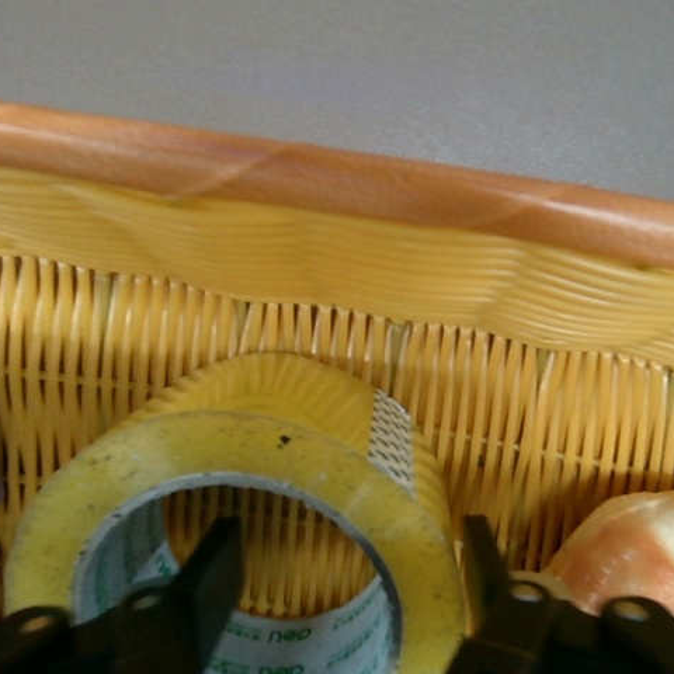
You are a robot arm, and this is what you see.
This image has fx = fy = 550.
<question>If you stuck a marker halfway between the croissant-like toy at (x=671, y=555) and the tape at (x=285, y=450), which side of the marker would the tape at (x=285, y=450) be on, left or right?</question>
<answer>left</answer>
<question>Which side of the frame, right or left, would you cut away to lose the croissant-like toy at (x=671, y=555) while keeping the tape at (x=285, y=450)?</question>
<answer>right</answer>
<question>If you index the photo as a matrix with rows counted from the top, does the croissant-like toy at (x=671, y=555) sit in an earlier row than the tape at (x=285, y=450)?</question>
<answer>no</answer>
